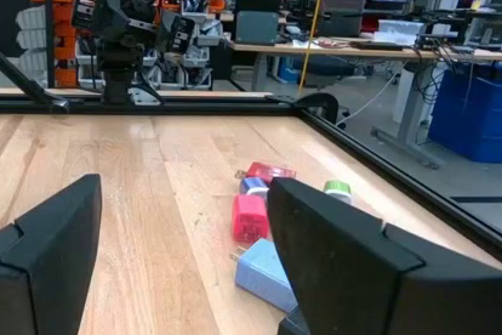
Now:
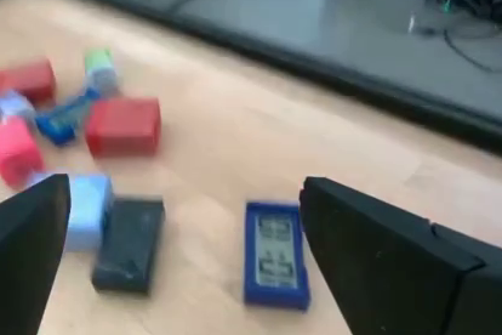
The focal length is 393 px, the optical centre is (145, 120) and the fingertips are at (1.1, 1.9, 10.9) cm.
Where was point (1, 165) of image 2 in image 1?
[238, 218]
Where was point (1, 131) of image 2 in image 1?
[245, 199]
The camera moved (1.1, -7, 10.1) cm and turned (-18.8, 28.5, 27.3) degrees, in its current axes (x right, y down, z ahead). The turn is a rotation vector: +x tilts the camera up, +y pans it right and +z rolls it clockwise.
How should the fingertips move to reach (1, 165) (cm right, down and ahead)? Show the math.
In image 1: (238, 218)
Lens distortion: small
Corrected for the turn = (238, 218) rotated by (18.8, -28.5, -27.3) degrees = (48, 83)
Parallax in y = 83 - 165 = -82 px
Pixels from centre = 83 - 120 = -37 px
Depth = (focal length * move down - pixels from centre * move ahead) / parallax = (393 * (-7) - (-37) * 10.1) / (-82) = (-2751 - (-373.7)) / (-82) = -2377.3 / (-82) = 29.0 cm
Right of the camera = (x - centre x) * depth / focal length = (1 - 145) * 29.0 / 393 = -10.6 cm
Down from the camera = (y - centre y) * depth / focal length = (165 - 120) * 29.0 / 393 = 3.3 cm
From the fingertips = (right, down, depth) - fingertips = (-10.6, 3.3, 29.0) - (1.1, 1.9, 10.9) = (-11.7, 1.4, 18.1) cm
If I closed now, would that point be between the fingertips? no
